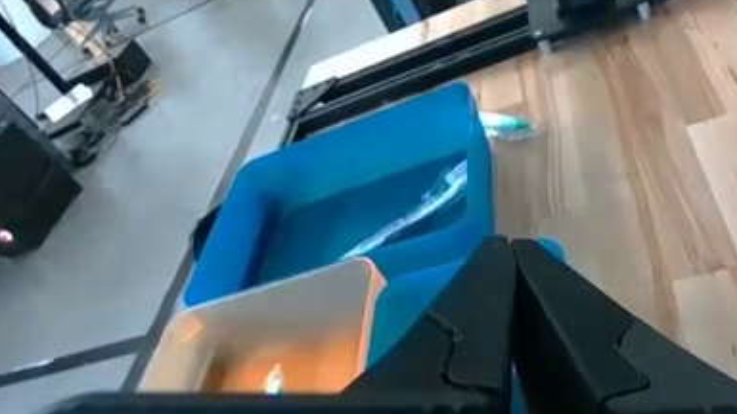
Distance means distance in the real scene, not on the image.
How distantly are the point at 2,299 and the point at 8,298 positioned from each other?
0.029 m

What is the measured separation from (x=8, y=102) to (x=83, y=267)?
1216 millimetres

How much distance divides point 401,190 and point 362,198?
0.147 feet

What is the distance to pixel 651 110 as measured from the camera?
0.490 metres

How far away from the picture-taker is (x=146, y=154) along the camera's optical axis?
11.654 ft

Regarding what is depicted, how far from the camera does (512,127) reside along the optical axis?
0.558 m

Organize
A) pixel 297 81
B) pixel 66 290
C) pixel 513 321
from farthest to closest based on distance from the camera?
pixel 297 81
pixel 66 290
pixel 513 321

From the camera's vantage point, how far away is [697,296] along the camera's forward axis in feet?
1.176

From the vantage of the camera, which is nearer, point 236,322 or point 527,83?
point 236,322

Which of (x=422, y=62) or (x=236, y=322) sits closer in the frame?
(x=236, y=322)

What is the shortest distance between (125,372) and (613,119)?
6.720 feet

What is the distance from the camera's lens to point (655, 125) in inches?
18.71

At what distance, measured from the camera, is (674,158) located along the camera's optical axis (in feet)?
1.453

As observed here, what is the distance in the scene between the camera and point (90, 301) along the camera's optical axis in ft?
8.786

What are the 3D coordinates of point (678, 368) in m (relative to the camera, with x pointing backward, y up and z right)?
(-0.060, -0.017, 0.032)

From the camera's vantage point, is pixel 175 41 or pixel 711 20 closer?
pixel 711 20

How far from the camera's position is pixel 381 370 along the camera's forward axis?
6.5 centimetres

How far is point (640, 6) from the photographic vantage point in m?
0.581

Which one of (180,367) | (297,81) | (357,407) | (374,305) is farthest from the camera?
(297,81)

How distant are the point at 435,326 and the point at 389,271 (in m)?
0.383

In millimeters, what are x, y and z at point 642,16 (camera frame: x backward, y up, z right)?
(-583, 192, 276)

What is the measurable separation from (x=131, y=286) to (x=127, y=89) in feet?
7.287

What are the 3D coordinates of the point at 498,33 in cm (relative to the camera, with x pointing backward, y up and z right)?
(-70.1, 20.3, 15.3)
